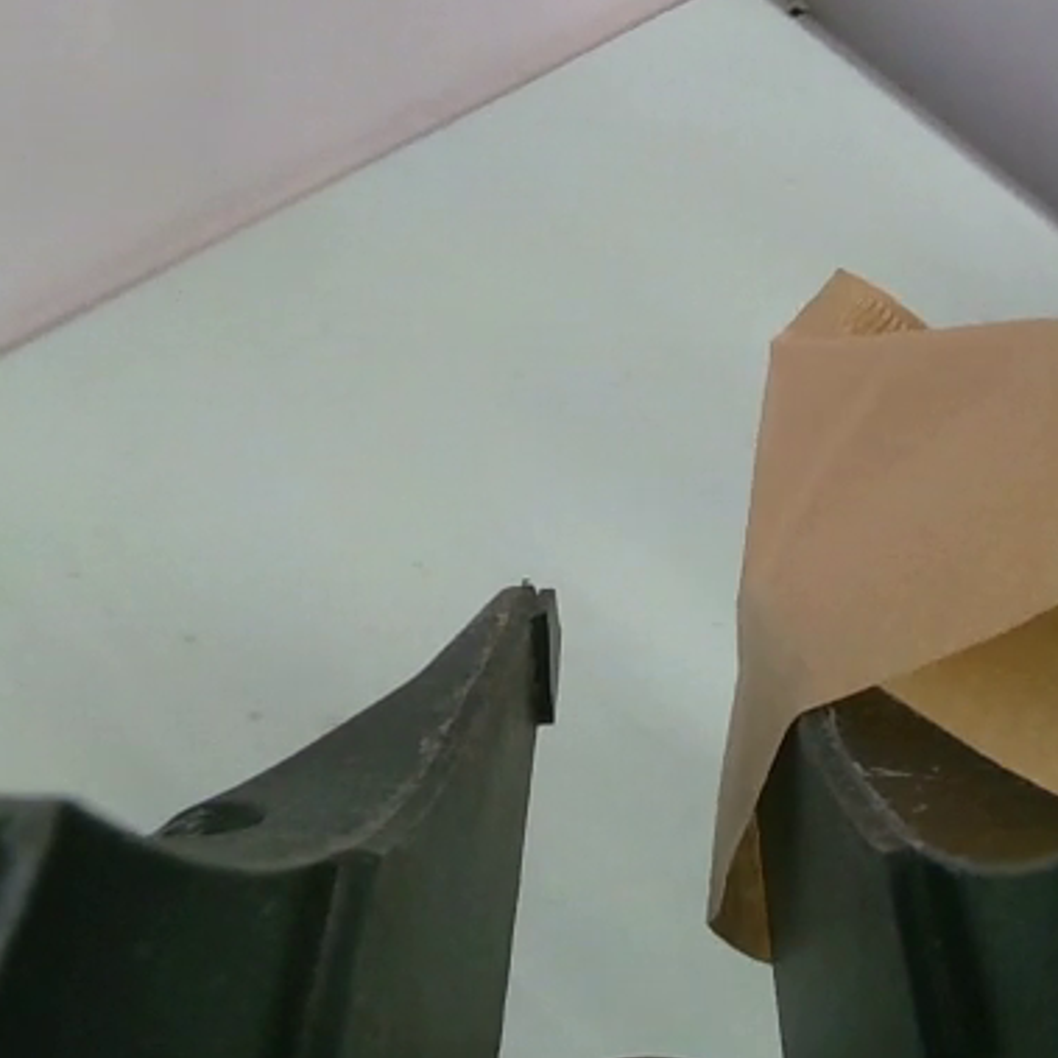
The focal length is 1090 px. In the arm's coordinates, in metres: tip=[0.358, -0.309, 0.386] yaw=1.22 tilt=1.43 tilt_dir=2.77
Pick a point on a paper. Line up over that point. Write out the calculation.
Paper: at (975, 540)
Spot straight below the gripper: (532, 980)
Gap right in the image ~ 0.034 m
Gap up in the image ~ -0.006 m (measured parallel to the ground, though from here the point appears above the landing spot)
Image right, in the arm's axes = (cos(yaw), sin(yaw)) = (cos(1.22), sin(1.22)) = (0.344, 0.939)
Image up, in the arm's axes = (-sin(yaw), cos(yaw)) = (-0.939, 0.344)
Move = gap right * image right + gap up * image up = 0.034 * (0.344, 0.939) + (-0.006) * (-0.939, 0.344) = (0.017, 0.030) m
New position = tip + move = (0.358, -0.309) + (0.017, 0.030) = (0.375, -0.279) m
Length of the move = sqrt(0.017**2 + 0.030**2) = 0.034 m
Lined up before moving (within 0.02 m)? 0.034 >= 0.02, so no
